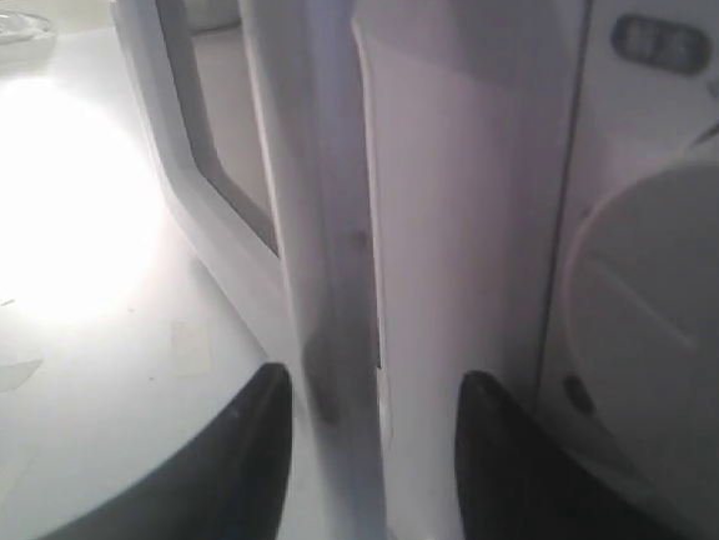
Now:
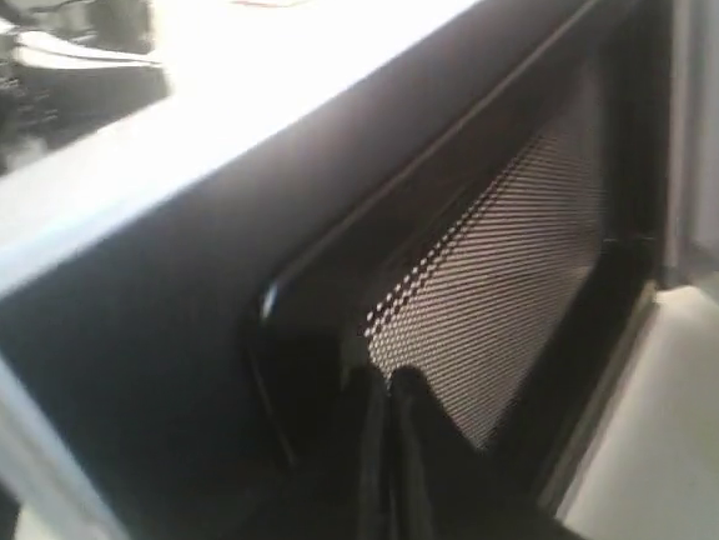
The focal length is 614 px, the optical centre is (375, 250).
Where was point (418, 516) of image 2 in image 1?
on the gripper
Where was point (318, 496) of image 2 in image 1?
on the gripper
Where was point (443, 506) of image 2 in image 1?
on the gripper
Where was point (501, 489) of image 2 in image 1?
on the gripper
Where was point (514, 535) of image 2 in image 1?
on the gripper
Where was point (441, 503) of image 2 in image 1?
on the gripper
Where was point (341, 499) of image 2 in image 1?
on the gripper
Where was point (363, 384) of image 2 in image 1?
on the gripper
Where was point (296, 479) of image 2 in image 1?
on the gripper
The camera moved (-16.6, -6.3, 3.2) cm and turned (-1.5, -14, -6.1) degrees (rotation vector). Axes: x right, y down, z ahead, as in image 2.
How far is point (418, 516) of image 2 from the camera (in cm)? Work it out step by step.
Match in image 1: it moves with the camera, so can't triangulate
Depth ≈ 7.2 cm
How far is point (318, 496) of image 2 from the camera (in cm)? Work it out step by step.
Match in image 1: it moves with the camera, so can't triangulate
Depth ≈ 7.4 cm
